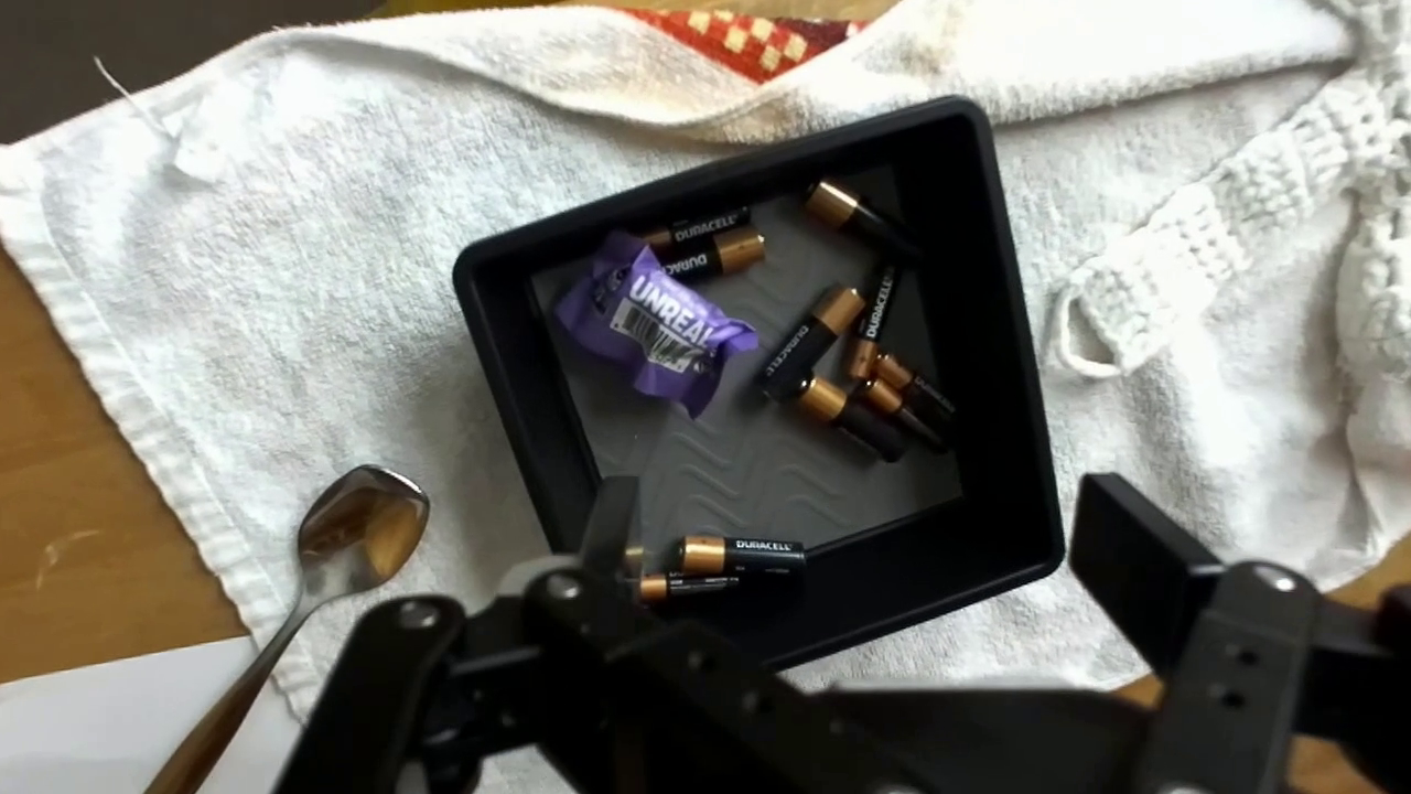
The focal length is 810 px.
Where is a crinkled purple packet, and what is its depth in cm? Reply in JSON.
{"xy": [639, 318], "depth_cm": 26.4}
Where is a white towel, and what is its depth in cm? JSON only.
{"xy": [243, 216], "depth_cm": 27.0}
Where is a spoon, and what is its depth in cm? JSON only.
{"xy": [365, 522], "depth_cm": 28.9}
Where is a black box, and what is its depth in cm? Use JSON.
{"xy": [943, 558], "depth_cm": 31.1}
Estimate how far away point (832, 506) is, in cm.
32.5
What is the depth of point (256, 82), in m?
0.263
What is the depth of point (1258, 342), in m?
0.330
